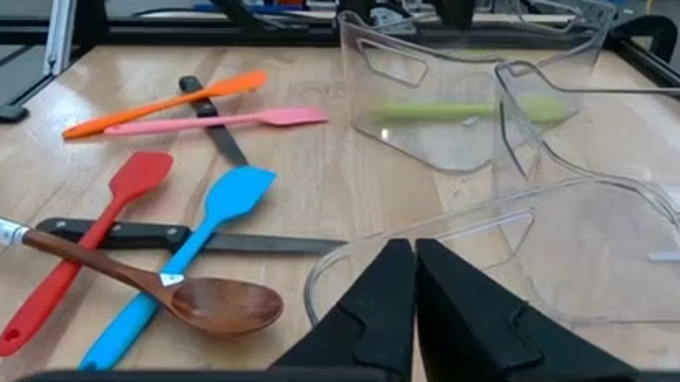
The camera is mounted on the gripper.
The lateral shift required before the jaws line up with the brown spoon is 8.4 centimetres to the left.
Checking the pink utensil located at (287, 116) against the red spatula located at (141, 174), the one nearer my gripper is the red spatula.
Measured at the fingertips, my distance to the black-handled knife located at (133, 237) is 30.0 centimetres.
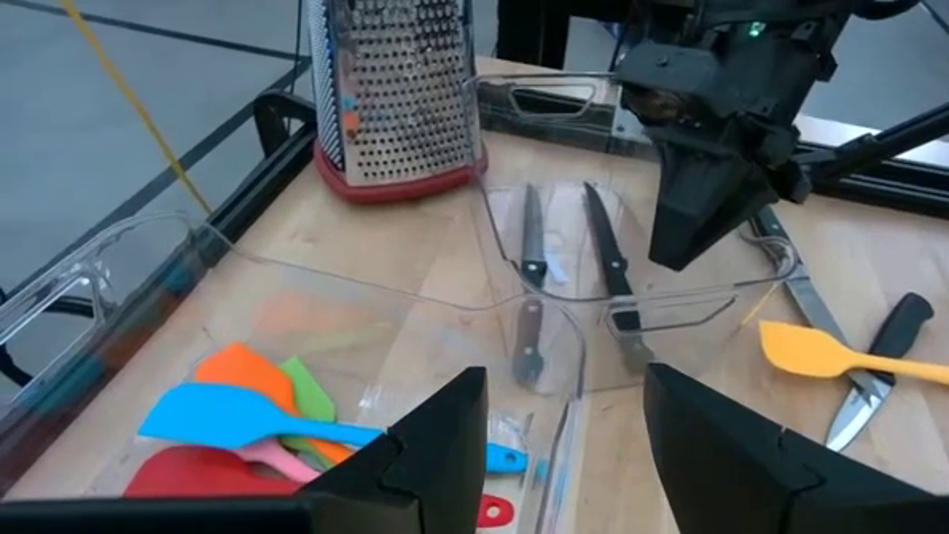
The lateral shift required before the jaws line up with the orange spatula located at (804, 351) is 19.3 centimetres to the right.
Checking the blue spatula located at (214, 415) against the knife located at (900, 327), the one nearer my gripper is the blue spatula.
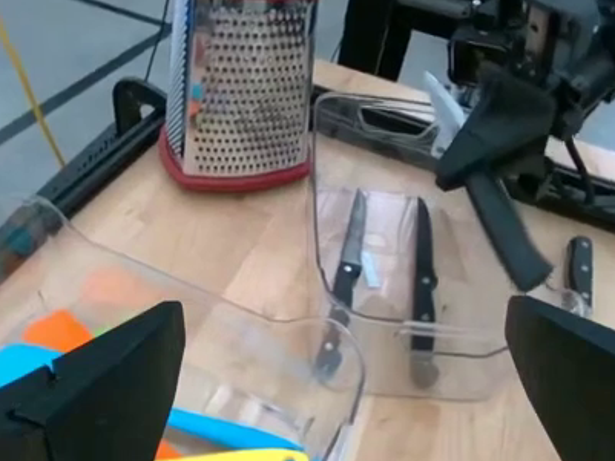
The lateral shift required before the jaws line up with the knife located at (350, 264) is 3.7 centimetres to the right.
